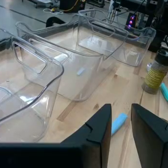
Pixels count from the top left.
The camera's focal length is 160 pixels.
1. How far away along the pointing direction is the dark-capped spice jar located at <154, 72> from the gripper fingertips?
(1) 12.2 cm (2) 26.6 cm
(2) 26.6 cm
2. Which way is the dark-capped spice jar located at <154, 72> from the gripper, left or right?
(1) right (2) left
(1) right
